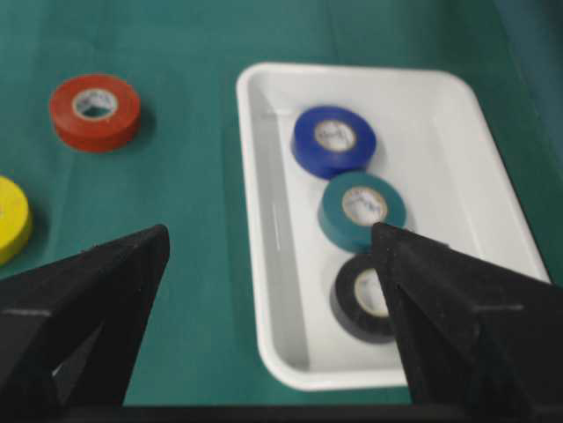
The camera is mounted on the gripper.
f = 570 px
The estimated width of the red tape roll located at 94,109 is 7 centimeters.
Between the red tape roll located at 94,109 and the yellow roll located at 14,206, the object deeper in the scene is the red tape roll.
